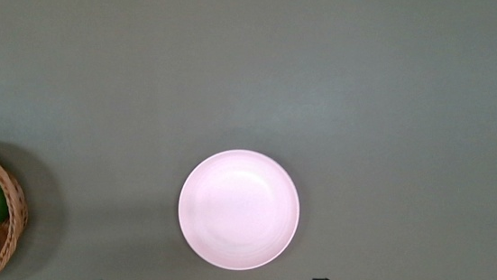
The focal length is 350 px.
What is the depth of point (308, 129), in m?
0.59
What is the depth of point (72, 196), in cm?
60.2
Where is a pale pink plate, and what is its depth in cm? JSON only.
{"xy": [239, 207], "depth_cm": 58.6}
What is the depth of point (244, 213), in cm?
58.6
